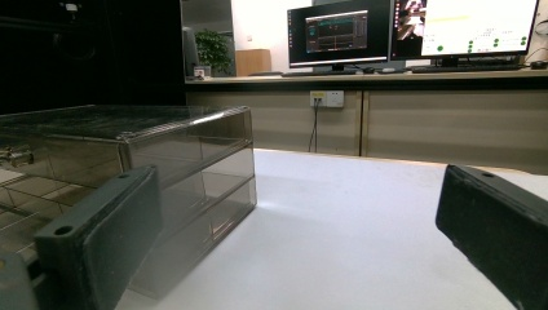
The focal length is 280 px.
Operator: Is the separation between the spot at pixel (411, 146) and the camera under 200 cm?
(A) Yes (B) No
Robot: (A)
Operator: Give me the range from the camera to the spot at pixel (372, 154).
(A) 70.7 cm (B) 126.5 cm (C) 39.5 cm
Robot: (B)
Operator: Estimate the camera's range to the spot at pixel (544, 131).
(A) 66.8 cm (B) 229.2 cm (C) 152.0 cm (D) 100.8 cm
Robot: (D)
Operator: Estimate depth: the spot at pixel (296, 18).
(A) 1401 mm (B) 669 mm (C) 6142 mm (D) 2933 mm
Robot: (A)
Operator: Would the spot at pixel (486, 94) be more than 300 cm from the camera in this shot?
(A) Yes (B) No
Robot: (B)
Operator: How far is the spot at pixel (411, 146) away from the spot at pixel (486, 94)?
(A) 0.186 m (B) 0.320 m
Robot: (B)
